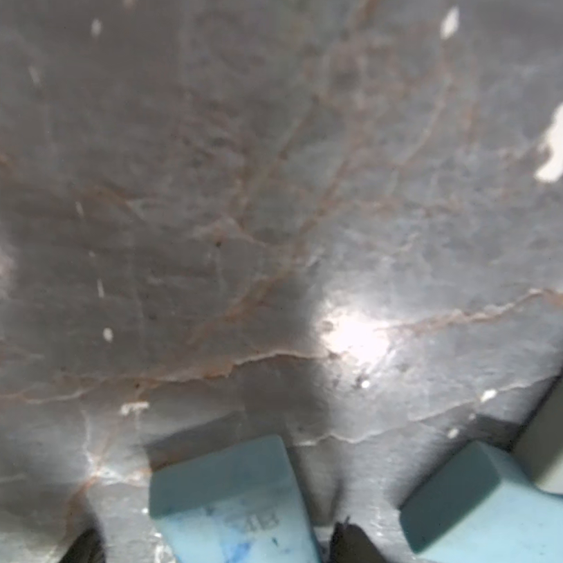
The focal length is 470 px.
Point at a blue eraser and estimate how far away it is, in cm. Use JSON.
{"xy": [229, 516], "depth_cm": 7.9}
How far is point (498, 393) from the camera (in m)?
0.08
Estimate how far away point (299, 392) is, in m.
0.08
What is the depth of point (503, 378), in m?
0.08
